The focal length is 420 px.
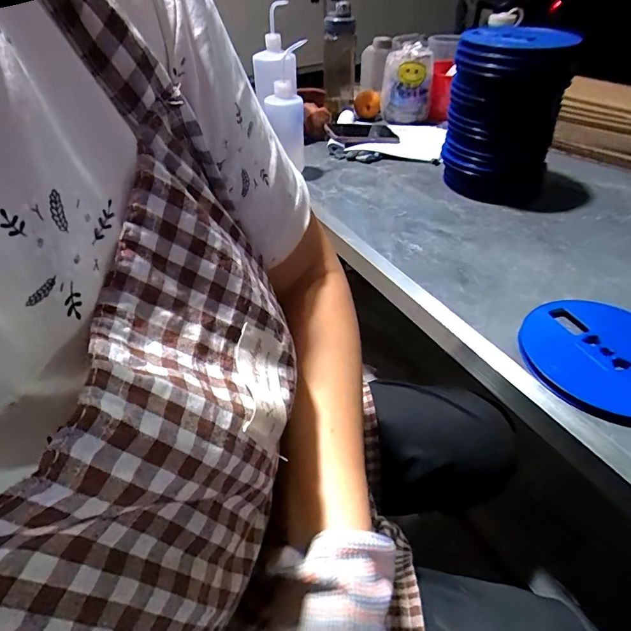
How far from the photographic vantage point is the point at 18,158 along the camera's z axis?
0.145 m

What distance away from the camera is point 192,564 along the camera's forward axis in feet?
0.585

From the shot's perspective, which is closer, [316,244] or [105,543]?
[105,543]

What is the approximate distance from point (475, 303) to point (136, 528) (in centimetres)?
50.1

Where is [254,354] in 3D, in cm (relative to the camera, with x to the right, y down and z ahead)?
(-3.2, 2.0, 22.0)

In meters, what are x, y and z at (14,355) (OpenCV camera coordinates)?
(-0.103, 0.014, 0.144)

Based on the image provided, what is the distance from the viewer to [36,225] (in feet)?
0.495

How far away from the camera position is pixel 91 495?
0.126 meters

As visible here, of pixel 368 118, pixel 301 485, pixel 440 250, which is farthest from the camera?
pixel 368 118

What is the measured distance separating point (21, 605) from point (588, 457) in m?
0.447

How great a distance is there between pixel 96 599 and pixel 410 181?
0.843 meters

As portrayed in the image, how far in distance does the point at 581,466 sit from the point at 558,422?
0.148 ft

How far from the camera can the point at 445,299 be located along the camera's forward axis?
564mm

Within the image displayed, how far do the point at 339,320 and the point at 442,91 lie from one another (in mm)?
1092

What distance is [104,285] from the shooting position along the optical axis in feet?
0.561

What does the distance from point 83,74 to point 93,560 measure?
179mm

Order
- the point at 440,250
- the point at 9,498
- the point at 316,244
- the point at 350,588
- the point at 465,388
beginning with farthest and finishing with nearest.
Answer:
the point at 440,250
the point at 465,388
the point at 316,244
the point at 350,588
the point at 9,498

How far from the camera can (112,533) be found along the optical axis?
153mm

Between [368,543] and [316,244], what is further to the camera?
[316,244]

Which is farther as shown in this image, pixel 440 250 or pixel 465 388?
pixel 440 250

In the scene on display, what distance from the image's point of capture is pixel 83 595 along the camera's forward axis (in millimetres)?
142

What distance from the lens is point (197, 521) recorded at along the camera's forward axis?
0.590 ft

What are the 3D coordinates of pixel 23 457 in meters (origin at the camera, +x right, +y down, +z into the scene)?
(-0.101, 0.049, 0.147)
